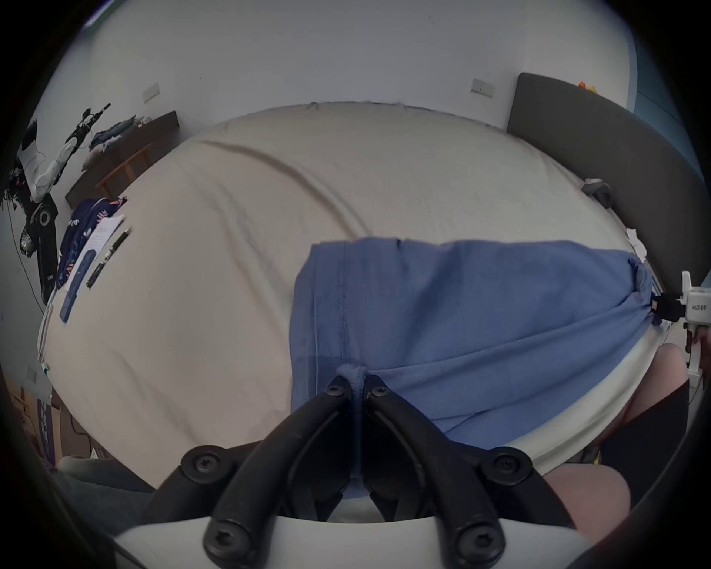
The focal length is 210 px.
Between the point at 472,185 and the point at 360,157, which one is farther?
the point at 360,157

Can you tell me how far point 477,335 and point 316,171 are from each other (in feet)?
0.959

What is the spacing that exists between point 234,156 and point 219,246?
33.1 cm

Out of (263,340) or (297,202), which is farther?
(297,202)

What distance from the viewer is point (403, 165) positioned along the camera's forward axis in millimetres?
302

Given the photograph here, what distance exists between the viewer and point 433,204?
0.230 m

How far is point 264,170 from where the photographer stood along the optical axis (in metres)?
0.293

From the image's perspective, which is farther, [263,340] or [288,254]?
[288,254]

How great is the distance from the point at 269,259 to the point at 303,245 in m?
0.033

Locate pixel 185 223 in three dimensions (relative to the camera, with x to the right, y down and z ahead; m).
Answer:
(-0.231, -0.084, 0.217)

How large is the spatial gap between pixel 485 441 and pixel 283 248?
0.734 feet

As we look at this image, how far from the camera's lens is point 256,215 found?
21.3 cm

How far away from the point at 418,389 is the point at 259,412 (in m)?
0.103

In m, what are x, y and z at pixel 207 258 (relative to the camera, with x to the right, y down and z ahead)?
(-0.153, -0.028, 0.182)

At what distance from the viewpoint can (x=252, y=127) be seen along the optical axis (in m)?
0.577

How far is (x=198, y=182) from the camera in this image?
0.295 metres

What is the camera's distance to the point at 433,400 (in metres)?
0.113

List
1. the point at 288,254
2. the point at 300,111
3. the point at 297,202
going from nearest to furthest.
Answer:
the point at 288,254
the point at 297,202
the point at 300,111

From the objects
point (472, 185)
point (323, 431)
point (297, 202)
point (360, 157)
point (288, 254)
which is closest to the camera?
point (323, 431)

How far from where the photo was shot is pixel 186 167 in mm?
376

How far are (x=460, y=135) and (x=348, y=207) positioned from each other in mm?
607

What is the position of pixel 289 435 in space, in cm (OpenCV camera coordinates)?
(-2.2, 5.1, 5.8)

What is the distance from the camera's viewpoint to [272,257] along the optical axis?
177mm
